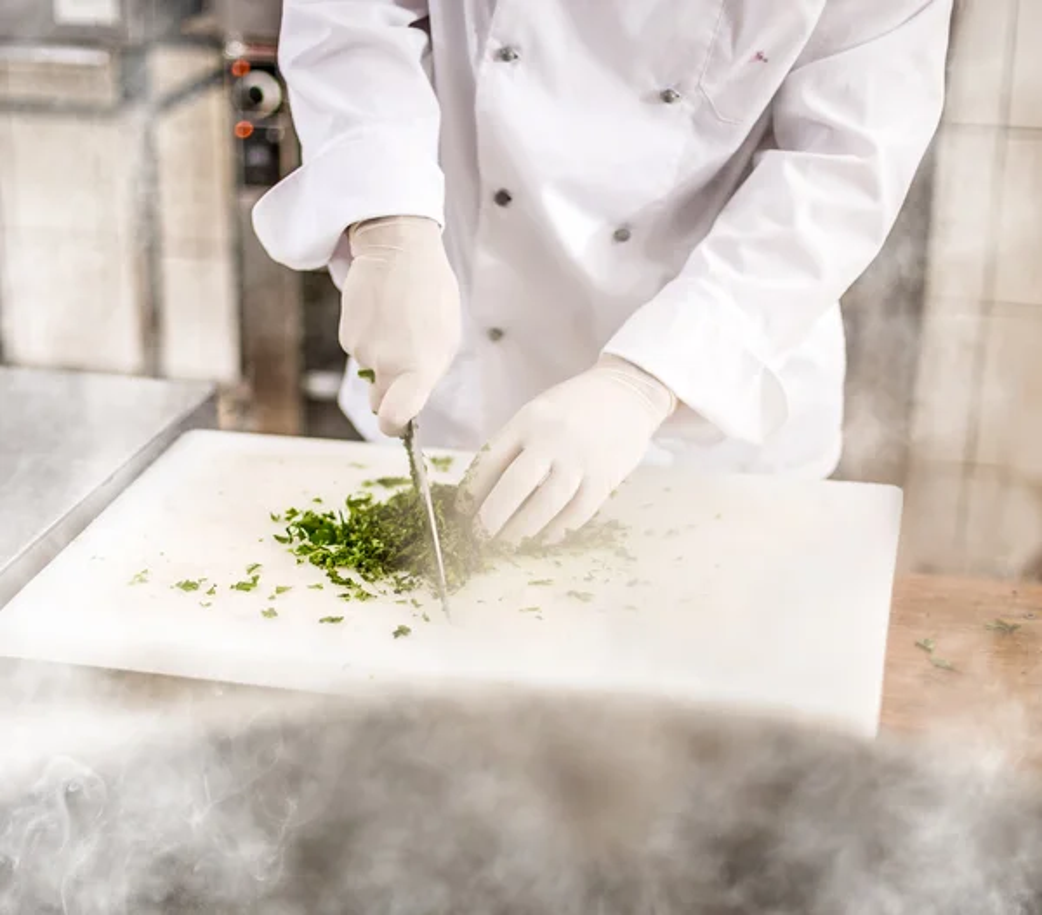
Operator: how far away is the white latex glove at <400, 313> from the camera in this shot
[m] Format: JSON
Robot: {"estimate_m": 1.46}
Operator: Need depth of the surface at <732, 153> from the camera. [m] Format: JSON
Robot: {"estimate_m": 1.56}
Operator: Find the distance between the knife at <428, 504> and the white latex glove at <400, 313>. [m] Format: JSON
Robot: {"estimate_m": 0.18}
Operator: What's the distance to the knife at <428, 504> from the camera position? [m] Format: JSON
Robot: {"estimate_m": 1.36}
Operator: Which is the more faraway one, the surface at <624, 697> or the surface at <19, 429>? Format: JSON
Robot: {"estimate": "surface at <19, 429>"}
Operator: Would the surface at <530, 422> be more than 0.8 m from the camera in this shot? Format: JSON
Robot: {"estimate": true}
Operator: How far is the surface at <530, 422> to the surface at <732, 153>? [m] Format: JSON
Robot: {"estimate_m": 0.31}
